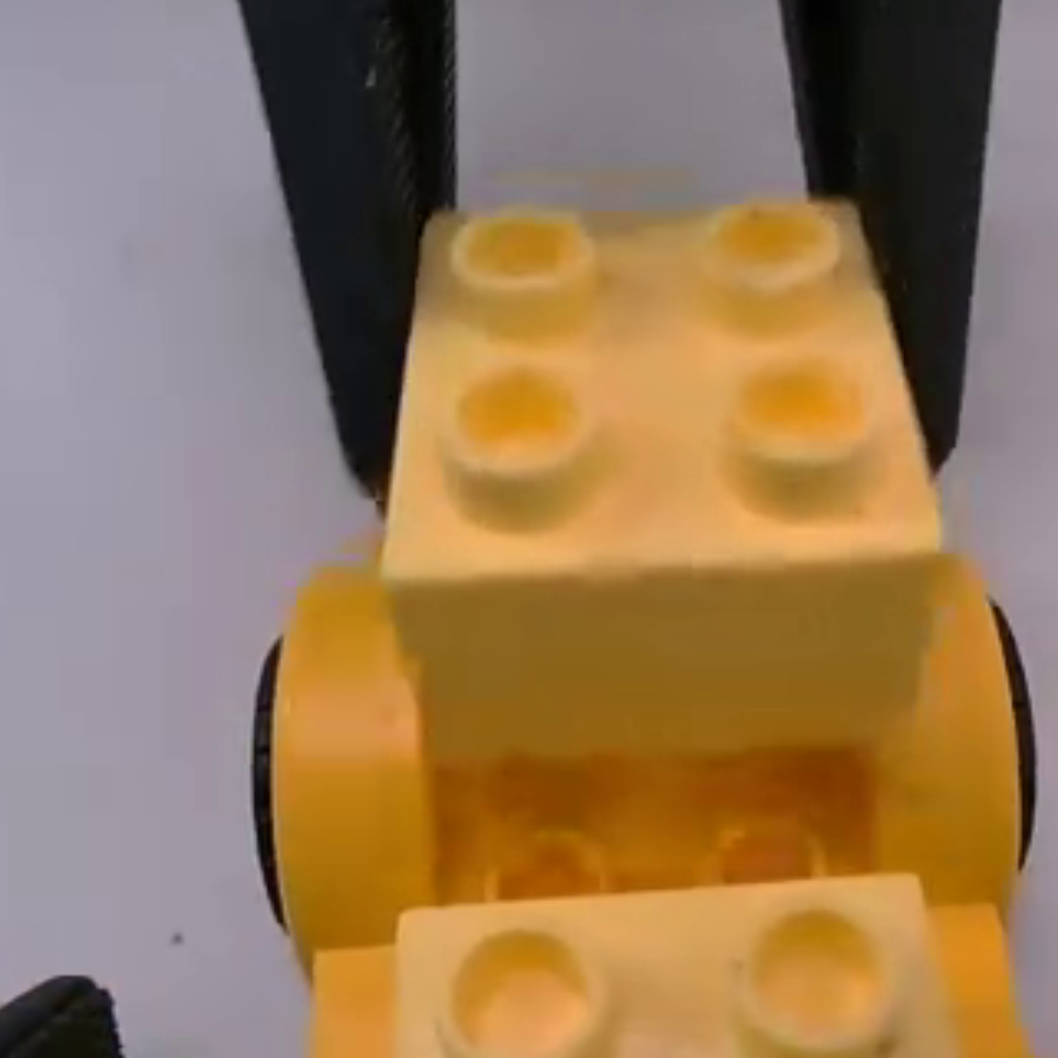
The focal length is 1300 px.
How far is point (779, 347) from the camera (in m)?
0.087
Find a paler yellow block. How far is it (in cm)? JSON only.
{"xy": [667, 522], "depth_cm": 7.9}
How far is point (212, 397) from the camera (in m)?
0.165
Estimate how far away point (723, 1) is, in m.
0.233
